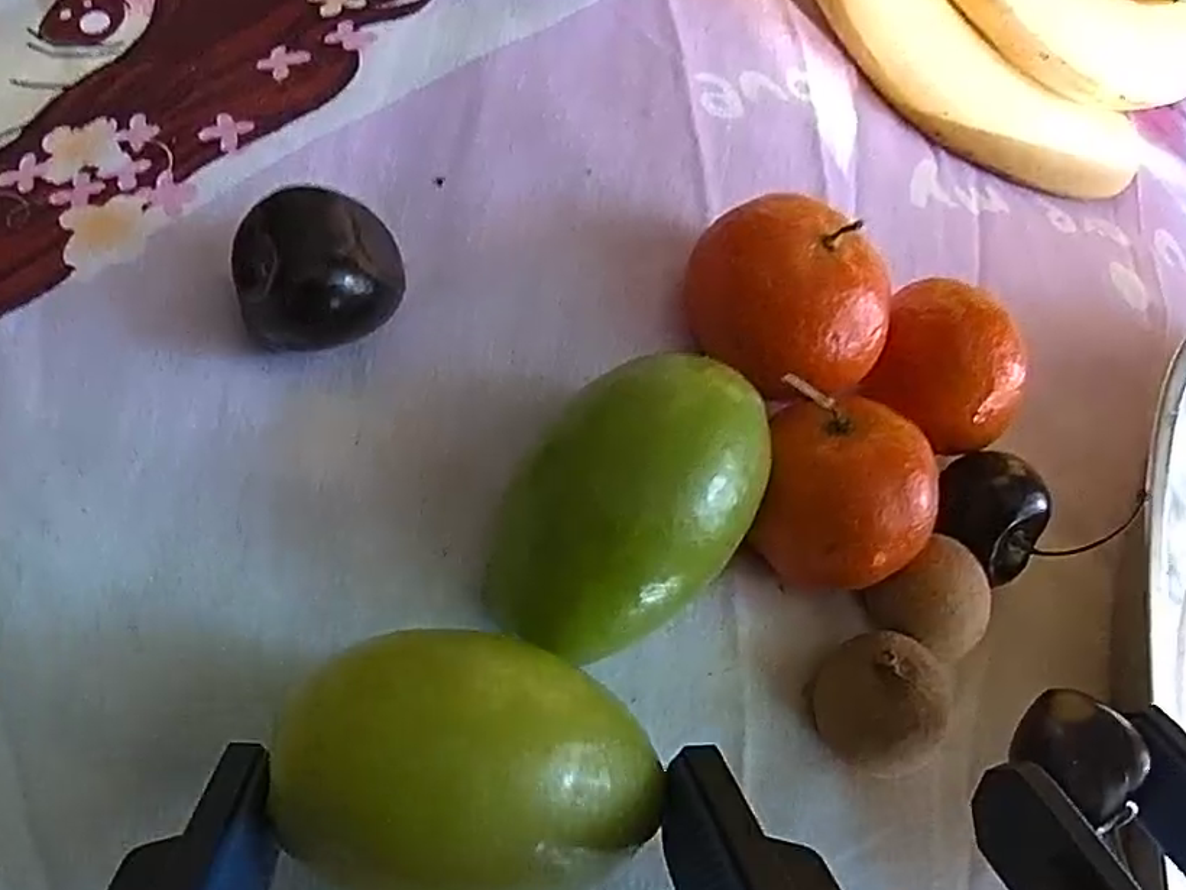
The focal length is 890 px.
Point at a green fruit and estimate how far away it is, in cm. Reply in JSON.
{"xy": [449, 769], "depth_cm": 10.0}
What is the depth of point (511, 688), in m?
0.11
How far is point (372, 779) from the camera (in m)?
0.10
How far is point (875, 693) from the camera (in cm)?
14.0
